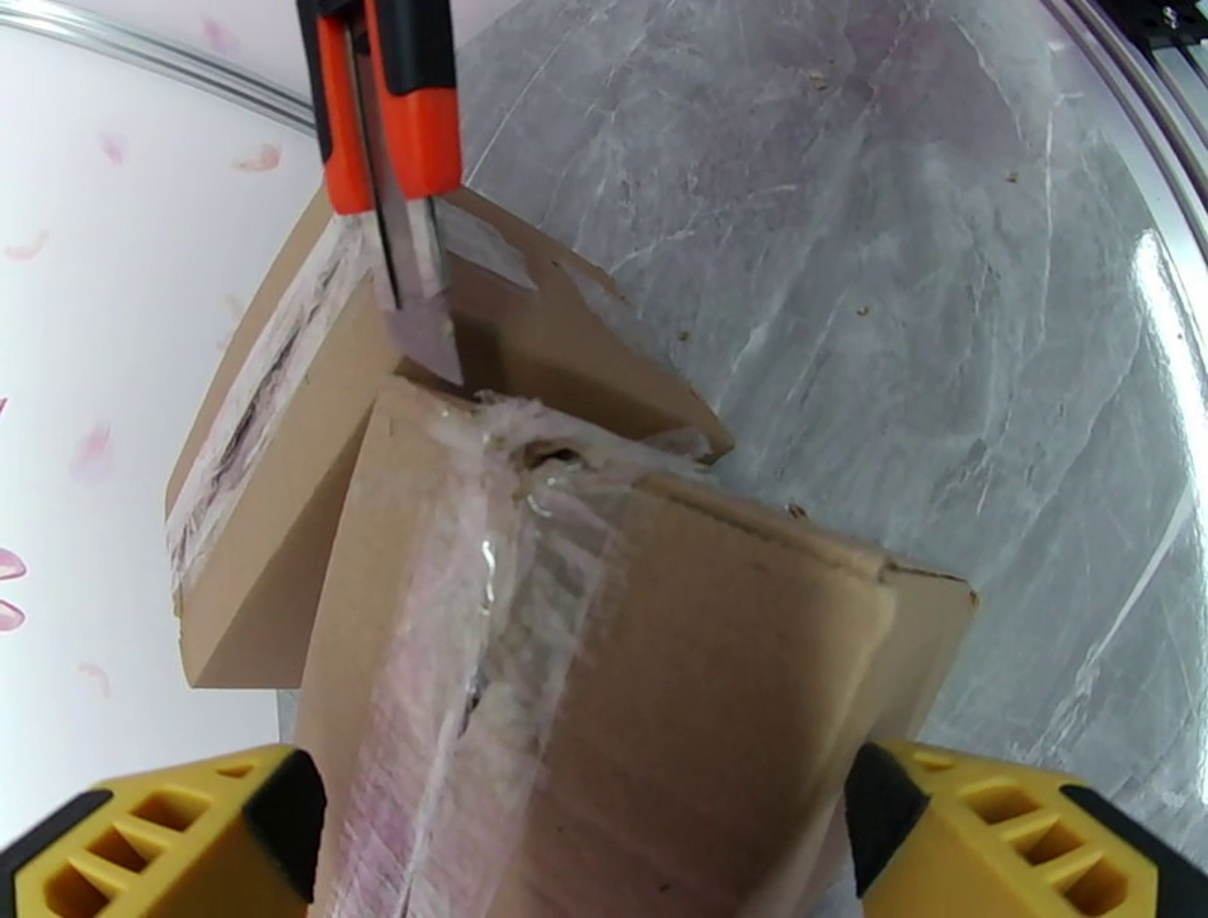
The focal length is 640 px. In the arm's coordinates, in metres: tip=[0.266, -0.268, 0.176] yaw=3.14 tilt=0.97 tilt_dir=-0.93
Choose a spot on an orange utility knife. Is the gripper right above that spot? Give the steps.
Orange utility knife: pixel (396, 138)
Spot straight below the gripper: (629, 777)
Error right in the image ≈ -0.014 m
Error up in the image ≈ 0.105 m
Image right, in the arm's axes = (cos(yaw), sin(yaw)) = (cos(3.14), sin(3.14)) = (-1.000, 0.002)
Image up, in the arm's axes = (-sin(yaw), cos(yaw)) = (-0.002, -1.000)
Move = error right × image right + error up × image up = -0.014 × (-1.000, 0.002) + 0.105 × (-0.002, -1.000) = (0.014, -0.105) m
Goal = tip + move = (0.266, -0.268) + (0.014, -0.105) = (0.280, -0.373) m
Distance to move = √(0.014² + (-0.105)²) = 0.106 m
Lined up (within 0.02 m)? 0.106 ≥ 0.02, so no
